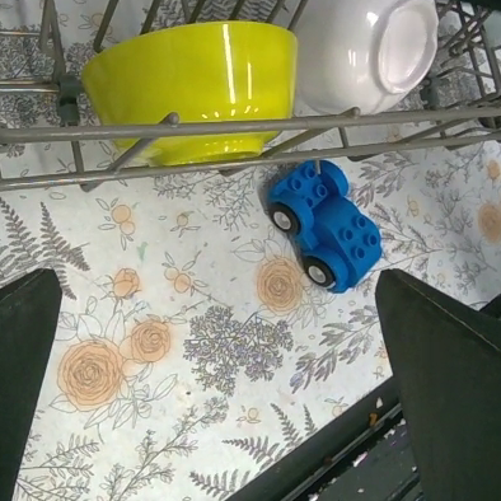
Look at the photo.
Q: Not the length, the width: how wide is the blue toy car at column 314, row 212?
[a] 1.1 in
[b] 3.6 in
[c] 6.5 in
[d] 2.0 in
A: [d]
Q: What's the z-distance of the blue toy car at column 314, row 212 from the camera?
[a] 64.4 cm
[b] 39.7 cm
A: [b]
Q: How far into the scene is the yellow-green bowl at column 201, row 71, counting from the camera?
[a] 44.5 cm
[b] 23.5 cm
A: [b]
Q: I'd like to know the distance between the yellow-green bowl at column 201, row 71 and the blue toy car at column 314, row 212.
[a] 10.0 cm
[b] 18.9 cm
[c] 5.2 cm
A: [b]
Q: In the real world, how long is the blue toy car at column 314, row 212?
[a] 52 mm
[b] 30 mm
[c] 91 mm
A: [c]
